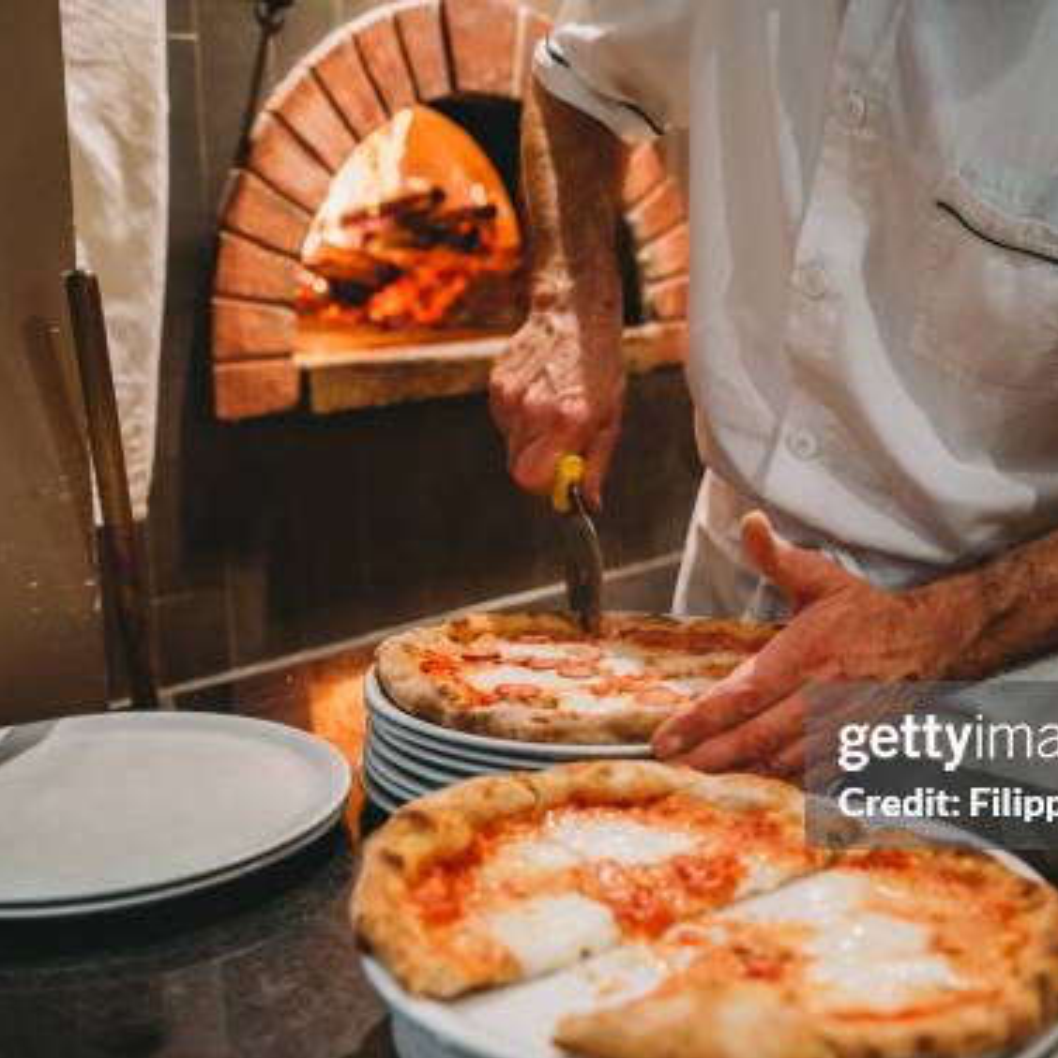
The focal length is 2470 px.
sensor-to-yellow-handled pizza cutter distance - 1.42 metres
